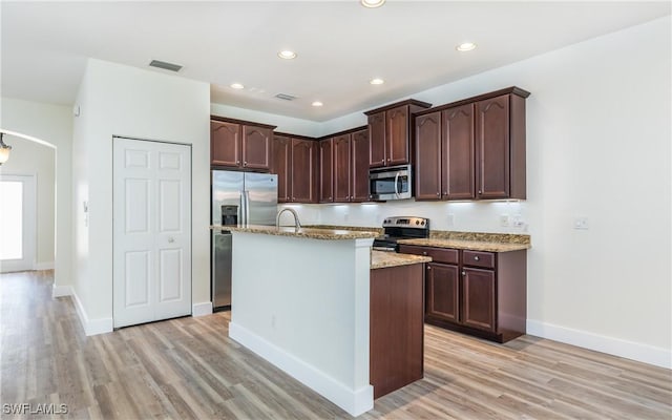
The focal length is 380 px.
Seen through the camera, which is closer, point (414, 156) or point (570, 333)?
point (570, 333)

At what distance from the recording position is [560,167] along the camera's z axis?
3.71 m

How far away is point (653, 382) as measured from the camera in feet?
9.14

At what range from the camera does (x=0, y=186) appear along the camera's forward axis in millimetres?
7852

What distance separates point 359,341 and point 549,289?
242 cm

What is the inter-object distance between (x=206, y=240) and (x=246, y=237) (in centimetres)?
132

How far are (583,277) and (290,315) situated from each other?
9.02ft

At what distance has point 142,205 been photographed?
428 cm

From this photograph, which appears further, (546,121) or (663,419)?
(546,121)

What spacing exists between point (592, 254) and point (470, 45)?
7.36 ft

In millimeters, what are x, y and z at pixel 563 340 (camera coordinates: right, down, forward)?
(2190, 1260, 3633)

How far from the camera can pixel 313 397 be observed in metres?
2.57

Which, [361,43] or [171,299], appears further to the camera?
[171,299]

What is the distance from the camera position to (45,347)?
354 cm

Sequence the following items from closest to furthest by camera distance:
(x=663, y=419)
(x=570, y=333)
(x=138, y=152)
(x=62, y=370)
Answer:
(x=663, y=419) < (x=62, y=370) < (x=570, y=333) < (x=138, y=152)

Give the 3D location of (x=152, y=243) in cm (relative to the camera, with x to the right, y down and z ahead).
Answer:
(-211, 38, 434)

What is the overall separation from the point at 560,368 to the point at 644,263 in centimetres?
115

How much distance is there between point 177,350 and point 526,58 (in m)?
4.47

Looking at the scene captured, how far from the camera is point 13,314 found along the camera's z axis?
4660mm

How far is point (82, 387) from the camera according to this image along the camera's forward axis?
2729mm

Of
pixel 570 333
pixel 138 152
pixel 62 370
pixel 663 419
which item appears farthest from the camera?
pixel 138 152

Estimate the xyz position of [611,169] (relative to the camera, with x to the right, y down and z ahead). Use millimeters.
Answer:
(2464, -361, 3371)

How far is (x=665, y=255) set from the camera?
3.07m
